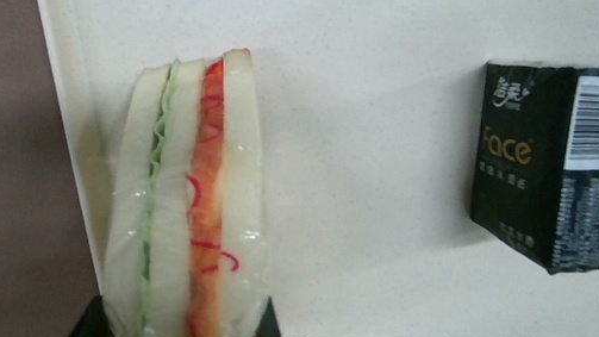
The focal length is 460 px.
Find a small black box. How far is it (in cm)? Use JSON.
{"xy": [549, 144], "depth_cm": 16.3}
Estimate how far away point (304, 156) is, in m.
0.207
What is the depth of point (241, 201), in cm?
12.5
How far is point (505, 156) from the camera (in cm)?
18.6
